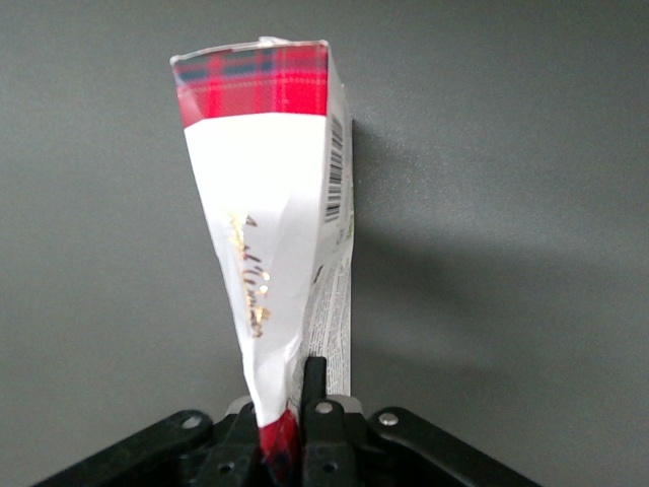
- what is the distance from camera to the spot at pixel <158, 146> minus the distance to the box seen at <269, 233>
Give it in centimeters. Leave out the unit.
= 12.2
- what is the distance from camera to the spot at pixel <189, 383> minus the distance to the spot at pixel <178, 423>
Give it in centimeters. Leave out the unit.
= 12.4
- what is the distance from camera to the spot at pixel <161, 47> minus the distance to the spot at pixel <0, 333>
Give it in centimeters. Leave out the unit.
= -4.0
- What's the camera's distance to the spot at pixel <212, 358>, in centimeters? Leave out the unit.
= 22.7
